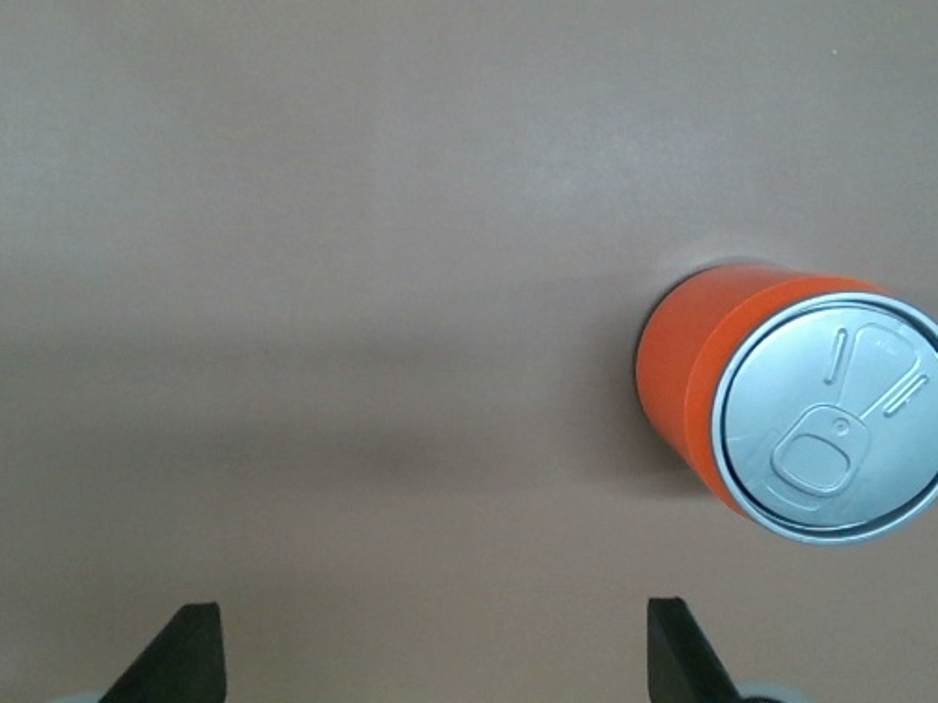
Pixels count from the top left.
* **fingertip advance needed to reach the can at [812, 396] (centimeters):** 28.0
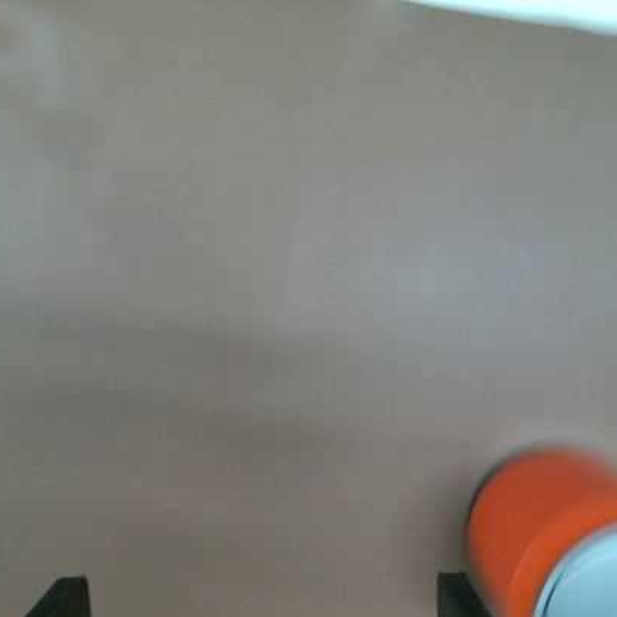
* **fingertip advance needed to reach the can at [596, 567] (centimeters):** 24.6
